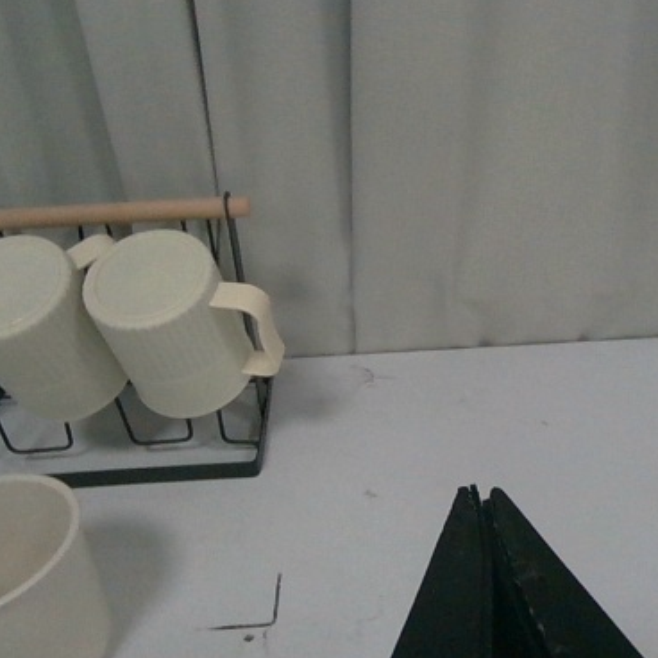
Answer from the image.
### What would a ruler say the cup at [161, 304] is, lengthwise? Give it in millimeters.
113

